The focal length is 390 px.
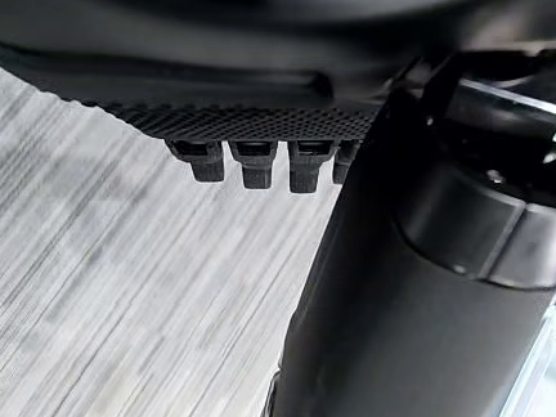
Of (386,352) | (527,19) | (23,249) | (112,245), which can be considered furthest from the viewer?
(112,245)

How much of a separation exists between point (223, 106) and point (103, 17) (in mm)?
26

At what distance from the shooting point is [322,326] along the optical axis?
2.87 inches

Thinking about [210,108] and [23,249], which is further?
[23,249]

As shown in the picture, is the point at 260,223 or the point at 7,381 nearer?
the point at 7,381

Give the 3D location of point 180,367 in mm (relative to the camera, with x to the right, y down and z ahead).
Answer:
(-209, 343, 848)

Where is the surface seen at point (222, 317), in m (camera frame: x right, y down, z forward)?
(-0.126, 0.246, 0.887)

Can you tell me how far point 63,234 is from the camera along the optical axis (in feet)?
1.979

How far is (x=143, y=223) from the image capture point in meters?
0.687

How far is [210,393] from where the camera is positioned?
938mm

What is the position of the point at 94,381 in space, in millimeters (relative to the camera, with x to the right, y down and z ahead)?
(-331, 313, 714)

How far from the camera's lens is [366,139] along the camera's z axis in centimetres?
6.6

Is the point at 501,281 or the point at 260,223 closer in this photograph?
the point at 501,281

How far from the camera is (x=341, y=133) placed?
0.328ft

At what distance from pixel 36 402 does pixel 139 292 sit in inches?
9.10

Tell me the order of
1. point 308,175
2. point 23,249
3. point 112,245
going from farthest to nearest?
point 112,245 → point 23,249 → point 308,175

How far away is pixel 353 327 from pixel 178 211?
2.269ft

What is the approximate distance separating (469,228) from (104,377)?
81.8 cm

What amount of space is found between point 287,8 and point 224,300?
2.856ft

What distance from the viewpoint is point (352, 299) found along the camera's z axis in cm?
6.6

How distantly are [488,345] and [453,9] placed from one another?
48 millimetres

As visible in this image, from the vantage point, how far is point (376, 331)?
0.212 ft

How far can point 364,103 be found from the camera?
0.067 m
